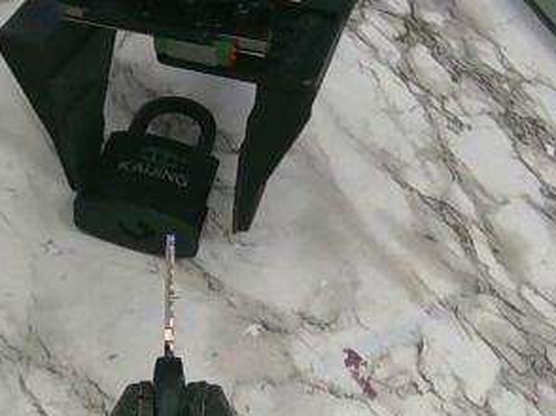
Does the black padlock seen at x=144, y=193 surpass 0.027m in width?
Yep
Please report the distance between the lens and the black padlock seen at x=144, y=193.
31.7cm
